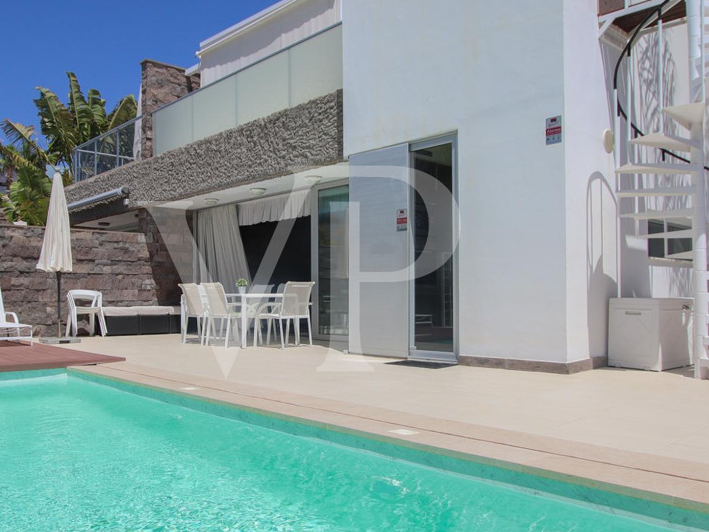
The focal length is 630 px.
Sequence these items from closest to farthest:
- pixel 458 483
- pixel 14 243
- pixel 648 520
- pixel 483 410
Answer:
pixel 648 520 → pixel 458 483 → pixel 483 410 → pixel 14 243

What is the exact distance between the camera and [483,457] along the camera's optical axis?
10.3ft

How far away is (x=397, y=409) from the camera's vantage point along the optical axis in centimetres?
438

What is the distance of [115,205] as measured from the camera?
13.4m

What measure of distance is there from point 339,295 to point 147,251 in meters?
4.74

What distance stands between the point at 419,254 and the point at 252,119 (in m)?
4.28

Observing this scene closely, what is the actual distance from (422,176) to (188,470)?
4.88m

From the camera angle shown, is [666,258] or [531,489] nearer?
[531,489]

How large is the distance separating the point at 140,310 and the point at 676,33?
9.49m

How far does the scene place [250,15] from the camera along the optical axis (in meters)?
13.8

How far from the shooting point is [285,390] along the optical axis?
5.19 meters

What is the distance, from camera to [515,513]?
9.37 feet

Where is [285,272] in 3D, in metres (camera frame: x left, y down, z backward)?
(1.35, 0.13, -11.93)

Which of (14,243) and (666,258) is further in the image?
(14,243)

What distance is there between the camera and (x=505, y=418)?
13.5ft

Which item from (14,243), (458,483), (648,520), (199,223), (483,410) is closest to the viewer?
(648,520)

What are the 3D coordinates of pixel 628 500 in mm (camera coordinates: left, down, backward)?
(-1115, 966, -2684)

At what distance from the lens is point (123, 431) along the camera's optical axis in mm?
4546

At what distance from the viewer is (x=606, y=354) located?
22.3 ft

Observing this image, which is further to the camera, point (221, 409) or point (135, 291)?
point (135, 291)

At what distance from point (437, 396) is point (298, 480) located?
71.9 inches

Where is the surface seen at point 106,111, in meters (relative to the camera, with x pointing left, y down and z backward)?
(10.30, -6.39, -25.19)

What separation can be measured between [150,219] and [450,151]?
7.52m
